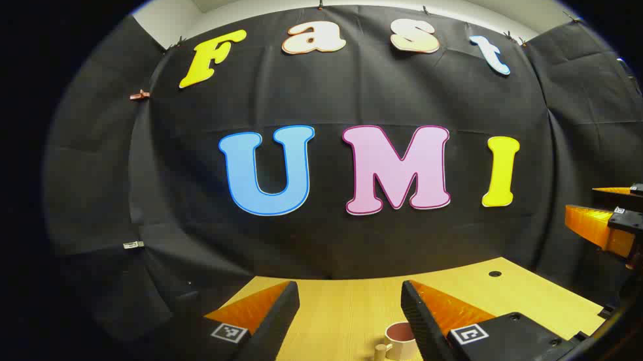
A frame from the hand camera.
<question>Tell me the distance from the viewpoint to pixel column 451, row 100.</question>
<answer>Looks like 22.6 in.</answer>
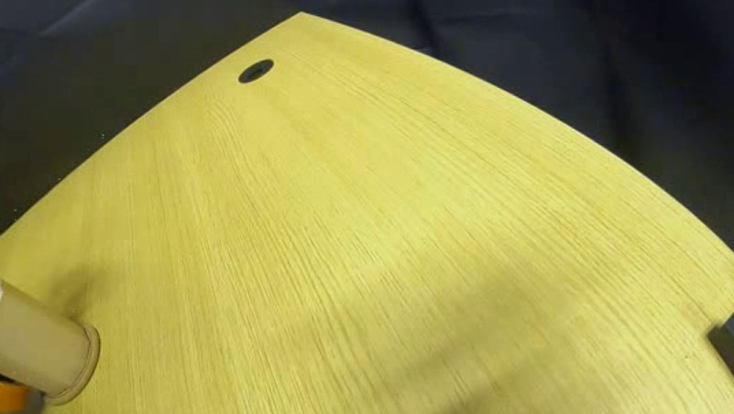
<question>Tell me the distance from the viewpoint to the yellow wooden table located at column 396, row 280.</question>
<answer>Looks like 10.2 in.</answer>
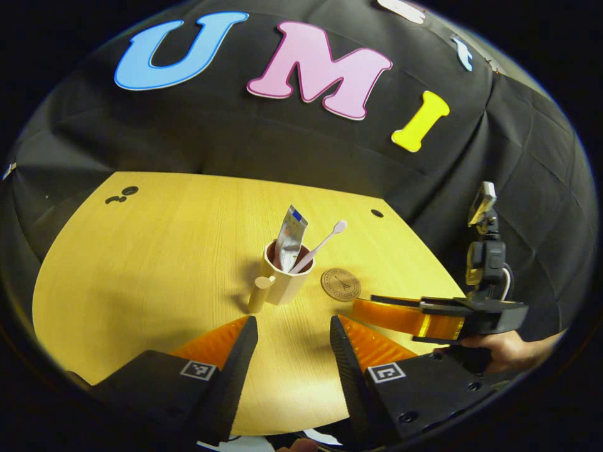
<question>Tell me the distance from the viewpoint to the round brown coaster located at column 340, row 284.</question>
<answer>Looks like 15.8 in.</answer>
